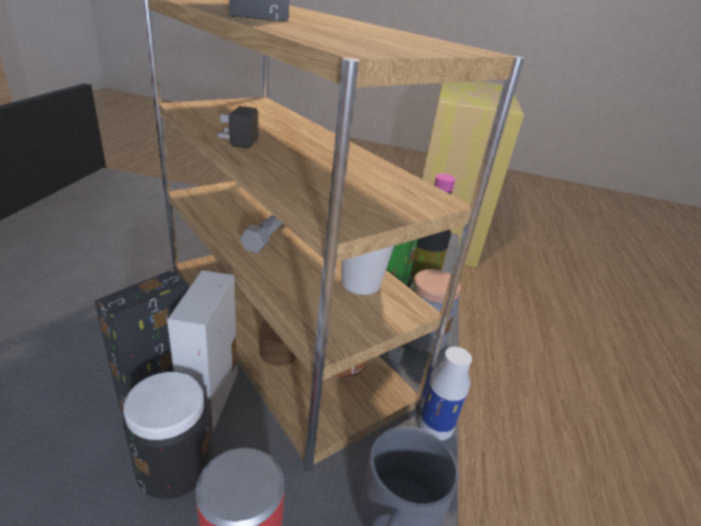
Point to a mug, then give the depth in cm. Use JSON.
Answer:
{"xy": [412, 479], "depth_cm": 52.1}

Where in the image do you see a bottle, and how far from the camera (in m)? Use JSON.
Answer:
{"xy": [446, 393], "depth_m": 0.538}

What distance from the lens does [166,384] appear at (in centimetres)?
46.1

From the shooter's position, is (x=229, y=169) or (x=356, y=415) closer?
(x=229, y=169)

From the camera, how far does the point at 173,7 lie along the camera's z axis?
519 millimetres

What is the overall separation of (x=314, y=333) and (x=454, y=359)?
6.50 inches

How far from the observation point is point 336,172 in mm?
331

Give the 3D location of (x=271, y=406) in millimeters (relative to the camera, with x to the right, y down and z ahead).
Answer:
(-100, 183, 578)

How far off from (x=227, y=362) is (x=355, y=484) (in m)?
0.209

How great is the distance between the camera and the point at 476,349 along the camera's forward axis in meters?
1.793

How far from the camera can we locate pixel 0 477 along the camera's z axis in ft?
1.549

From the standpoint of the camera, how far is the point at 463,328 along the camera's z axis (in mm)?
1893

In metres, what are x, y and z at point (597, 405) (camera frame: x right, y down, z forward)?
(0.852, 0.494, 1.620)

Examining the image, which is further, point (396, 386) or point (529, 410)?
point (529, 410)

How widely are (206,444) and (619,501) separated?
132.6 cm

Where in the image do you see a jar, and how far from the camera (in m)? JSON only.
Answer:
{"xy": [167, 434], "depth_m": 0.422}

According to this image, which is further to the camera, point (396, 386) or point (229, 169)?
point (396, 386)

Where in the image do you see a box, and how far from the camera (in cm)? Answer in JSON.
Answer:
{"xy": [206, 337], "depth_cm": 47.1}

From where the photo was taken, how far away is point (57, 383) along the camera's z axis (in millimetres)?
582

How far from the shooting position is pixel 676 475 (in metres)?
1.414

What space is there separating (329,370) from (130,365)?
0.224m
